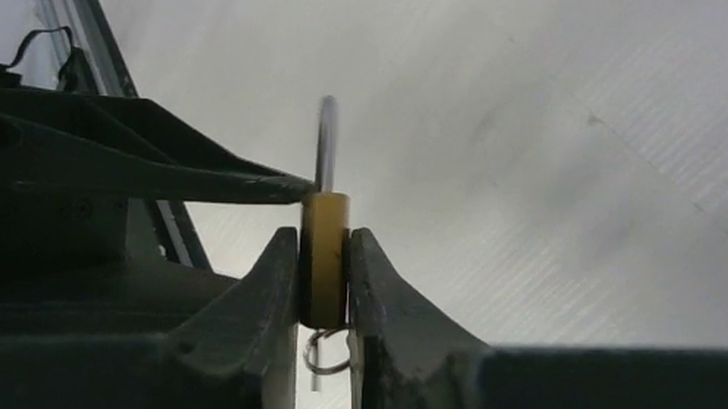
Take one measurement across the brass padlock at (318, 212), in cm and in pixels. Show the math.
Physical span ≈ 1.1 cm
Edge pixels: (302, 212), (347, 213)
Apparent span = √((347 − 302)² + (213 − 212)²) = 45 px
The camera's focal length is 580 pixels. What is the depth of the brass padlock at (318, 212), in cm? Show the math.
Distance = focal length × physical span / apparent span = 580 × 1.1 / 45 = 14.2 cm
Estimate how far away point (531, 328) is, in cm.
22.5
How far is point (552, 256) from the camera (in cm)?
22.2
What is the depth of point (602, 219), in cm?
21.0
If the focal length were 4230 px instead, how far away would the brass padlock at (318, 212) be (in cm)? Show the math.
Distance = focal length × physical span / apparent span = 4230 × 1.1 / 45 = 103.4 cm
